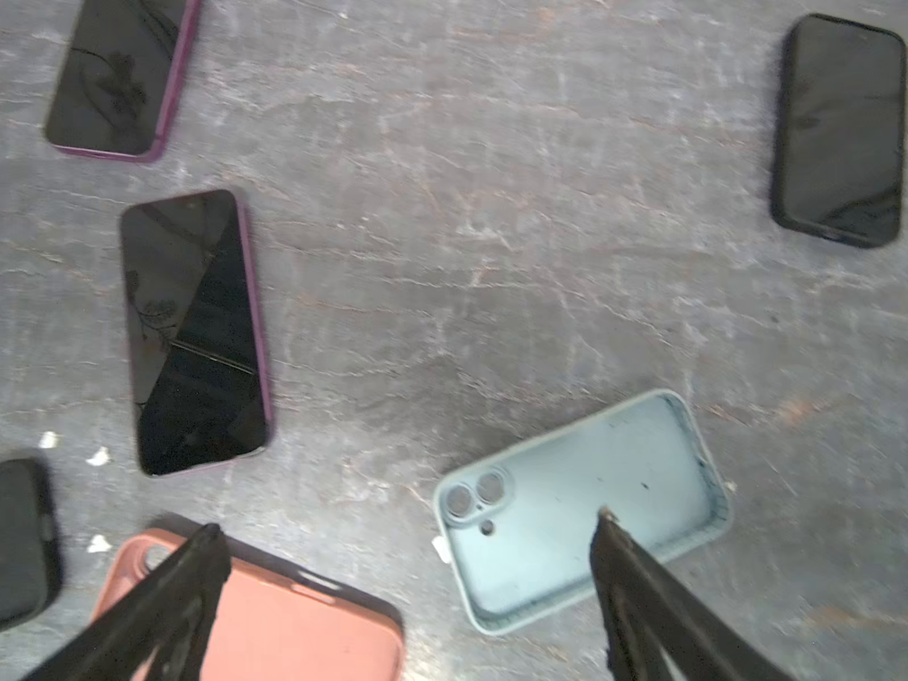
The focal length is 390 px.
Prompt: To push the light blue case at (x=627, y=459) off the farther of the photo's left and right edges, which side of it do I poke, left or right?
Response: Right.

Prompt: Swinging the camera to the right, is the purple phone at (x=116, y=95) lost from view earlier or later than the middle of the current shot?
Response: Earlier.

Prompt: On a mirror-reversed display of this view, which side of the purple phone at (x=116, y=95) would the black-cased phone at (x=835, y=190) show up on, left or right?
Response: Left.

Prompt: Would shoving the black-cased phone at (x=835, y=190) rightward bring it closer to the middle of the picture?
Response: No.

